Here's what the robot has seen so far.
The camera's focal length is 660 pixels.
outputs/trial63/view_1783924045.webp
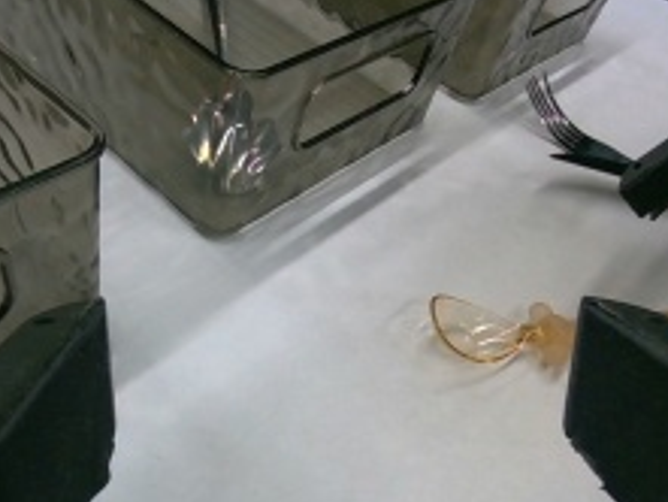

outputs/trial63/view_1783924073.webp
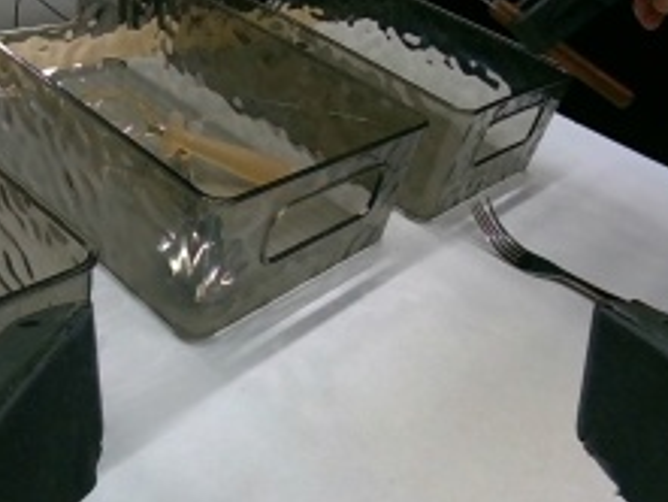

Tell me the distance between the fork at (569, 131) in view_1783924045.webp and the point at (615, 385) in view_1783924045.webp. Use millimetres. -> Approximately 306 millimeters.
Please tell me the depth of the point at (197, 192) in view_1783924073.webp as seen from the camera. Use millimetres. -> Approximately 240 millimeters.
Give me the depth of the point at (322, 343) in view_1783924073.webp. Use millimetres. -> Approximately 304 millimeters.
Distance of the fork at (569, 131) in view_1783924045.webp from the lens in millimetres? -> Approximately 372 millimeters.
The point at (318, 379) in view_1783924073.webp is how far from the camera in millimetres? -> Approximately 285 millimeters.
